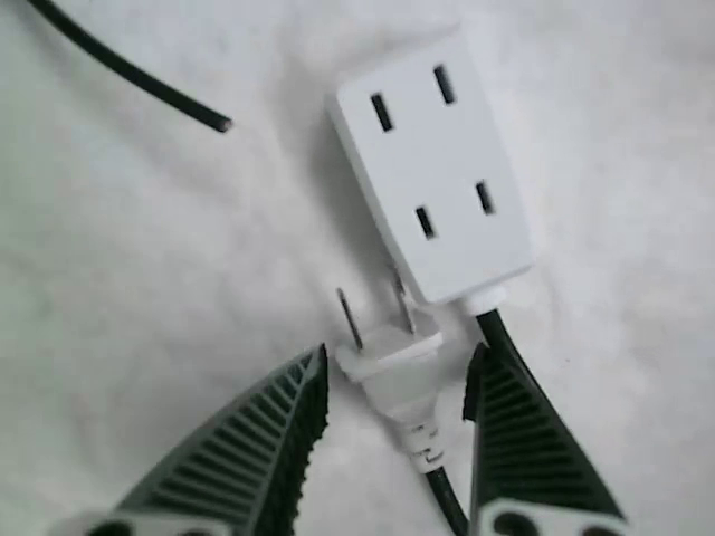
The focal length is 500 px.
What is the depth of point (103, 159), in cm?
10.8
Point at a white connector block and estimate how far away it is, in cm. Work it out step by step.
Pixel: (410, 114)
Edge pixels: (390, 54), (484, 289)
Apparent size = √((484 − 390)² + (289 − 54)²) = 253 px
Actual size ≈ 5.0 cm
Distance from the camera = focal length × actual size / apparent size = 500 × 5.0 / 253 = 9.9 cm
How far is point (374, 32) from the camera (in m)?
0.102
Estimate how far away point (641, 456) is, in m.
0.135
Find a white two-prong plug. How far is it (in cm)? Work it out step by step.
Pixel: (393, 362)
Edge pixels: (367, 395), (442, 339)
Apparent size = √((442 − 367)² + (395 − 339)²) = 94 px
Actual size ≈ 2.2 cm
Distance from the camera = focal length × actual size / apparent size = 500 × 2.2 / 94 = 11.7 cm
